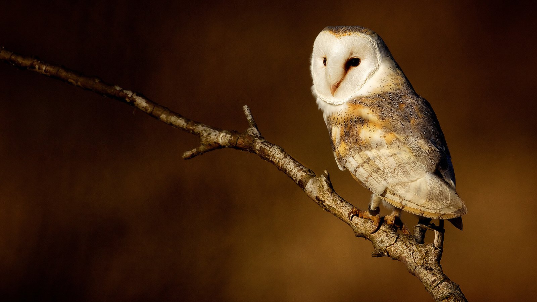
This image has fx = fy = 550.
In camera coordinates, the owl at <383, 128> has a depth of 64.9 centimetres.
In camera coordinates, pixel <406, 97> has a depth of 68.0 centimetres.
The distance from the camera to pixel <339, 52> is 64.6 centimetres.
